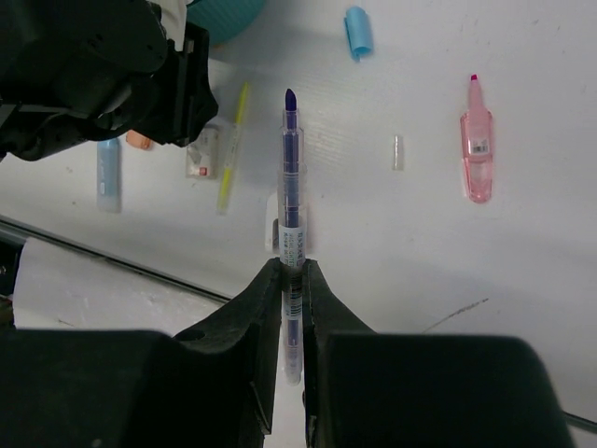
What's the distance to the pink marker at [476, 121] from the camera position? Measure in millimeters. The camera is 336 millimeters from the pink marker at [476, 121].
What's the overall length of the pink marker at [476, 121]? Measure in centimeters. My estimate is 11.9 centimeters.
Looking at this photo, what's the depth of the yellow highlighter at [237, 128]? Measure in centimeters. The yellow highlighter at [237, 128] sits about 39.2 centimeters away.
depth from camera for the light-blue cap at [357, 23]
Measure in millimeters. Around 342 millimeters.
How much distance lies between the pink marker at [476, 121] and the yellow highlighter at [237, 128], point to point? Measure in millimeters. Around 237 millimeters, point to point.
